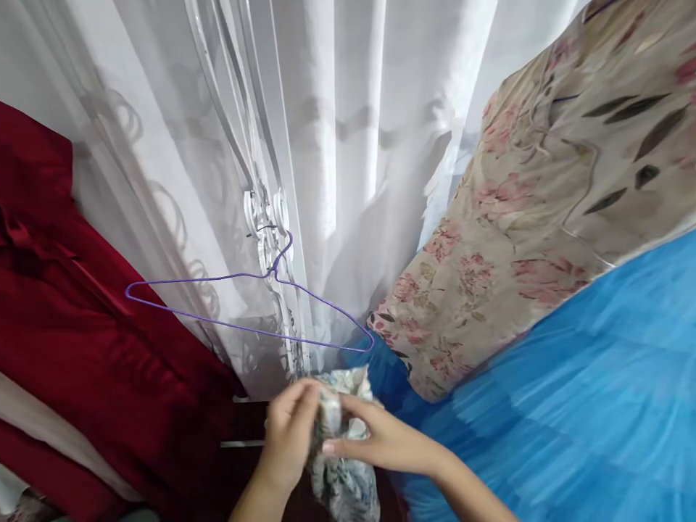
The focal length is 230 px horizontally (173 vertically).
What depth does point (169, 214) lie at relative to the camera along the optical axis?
0.45 meters

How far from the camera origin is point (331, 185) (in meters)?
0.52

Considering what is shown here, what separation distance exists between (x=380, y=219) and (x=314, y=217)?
20.2cm

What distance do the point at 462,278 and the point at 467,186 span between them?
0.26 m

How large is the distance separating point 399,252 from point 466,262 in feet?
0.71

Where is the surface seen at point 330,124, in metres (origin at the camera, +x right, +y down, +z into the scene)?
(-0.037, -0.359, 0.442)

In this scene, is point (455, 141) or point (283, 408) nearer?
point (283, 408)

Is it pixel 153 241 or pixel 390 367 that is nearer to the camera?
pixel 153 241

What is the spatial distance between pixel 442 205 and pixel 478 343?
45.2cm

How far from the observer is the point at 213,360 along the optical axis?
84.2 cm

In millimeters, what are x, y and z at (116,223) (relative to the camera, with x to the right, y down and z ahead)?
(-660, -141, 540)

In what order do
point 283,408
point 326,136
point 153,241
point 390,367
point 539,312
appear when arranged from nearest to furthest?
point 283,408 → point 539,312 → point 326,136 → point 153,241 → point 390,367

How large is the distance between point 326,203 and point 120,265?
529mm

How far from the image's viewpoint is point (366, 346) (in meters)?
0.86

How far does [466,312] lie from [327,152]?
1.704ft

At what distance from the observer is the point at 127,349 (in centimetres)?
47.5

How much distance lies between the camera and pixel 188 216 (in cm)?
49.3

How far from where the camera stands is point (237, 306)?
0.74m

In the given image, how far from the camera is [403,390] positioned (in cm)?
71.4

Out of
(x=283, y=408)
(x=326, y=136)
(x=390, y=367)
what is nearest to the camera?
(x=283, y=408)

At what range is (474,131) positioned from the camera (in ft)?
1.89

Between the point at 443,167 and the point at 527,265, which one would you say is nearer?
the point at 527,265

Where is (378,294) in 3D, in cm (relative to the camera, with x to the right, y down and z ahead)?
(9.9, 14.9, 81.4)
